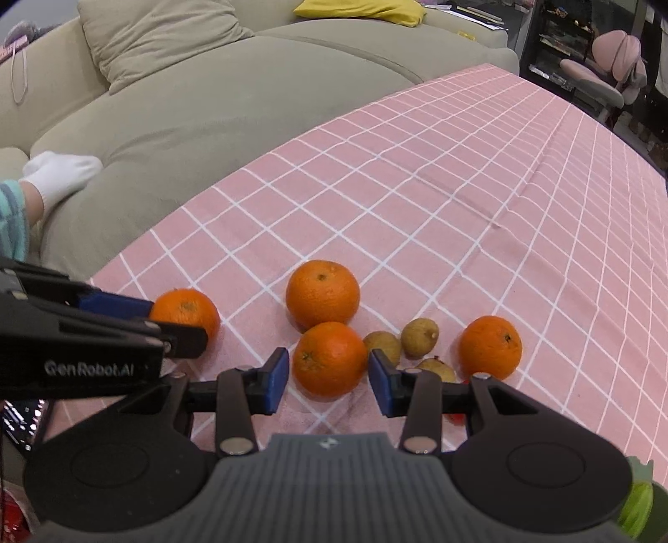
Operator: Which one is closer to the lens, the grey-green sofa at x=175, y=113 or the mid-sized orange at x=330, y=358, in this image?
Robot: mid-sized orange
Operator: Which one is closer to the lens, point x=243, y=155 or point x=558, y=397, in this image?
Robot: point x=558, y=397
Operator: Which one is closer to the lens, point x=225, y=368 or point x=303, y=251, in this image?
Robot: point x=225, y=368
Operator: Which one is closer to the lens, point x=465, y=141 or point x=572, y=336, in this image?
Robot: point x=572, y=336
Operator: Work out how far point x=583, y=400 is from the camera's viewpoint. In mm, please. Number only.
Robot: 172
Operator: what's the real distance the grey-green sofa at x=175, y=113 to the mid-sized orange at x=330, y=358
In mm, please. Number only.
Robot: 444
